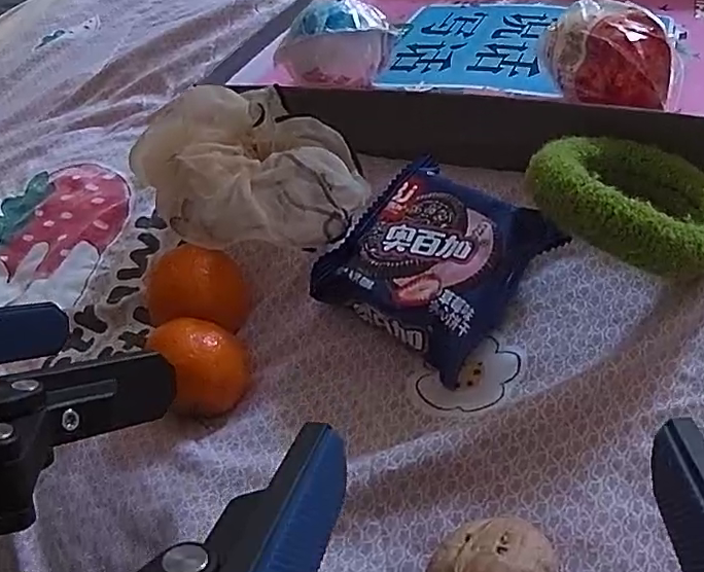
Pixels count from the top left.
(1) Compare the depth of the surface at (621, 521) and the surface at (192, 287); which is closer to the camera?
Solution: The surface at (621, 521) is closest.
(2) Compare the depth of the surface at (443, 525) and the surface at (155, 484); which is closer to the camera?
Solution: The surface at (443, 525) is closest.
(3) Compare the depth of the surface at (684, 386) and the surface at (254, 506); which is closer to the camera?
Solution: The surface at (254, 506) is closest.
(4) Now find how far the surface at (443, 525) is from the surface at (621, 521). Measure in cm.
Solution: About 5.0 centimetres.
(5) The surface at (469, 497) is how far from the camera in cm?
Solution: Its depth is about 17.2 centimetres.
(6) Measure the straight-line distance from the surface at (469, 497) to the surface at (192, 287). Measure in cm.
Solution: Roughly 12.1 centimetres.
(7) Measure how far the surface at (684, 386) and the surface at (155, 484) are from each other. Measure in cm.
Solution: About 17.4 centimetres, straight-line.
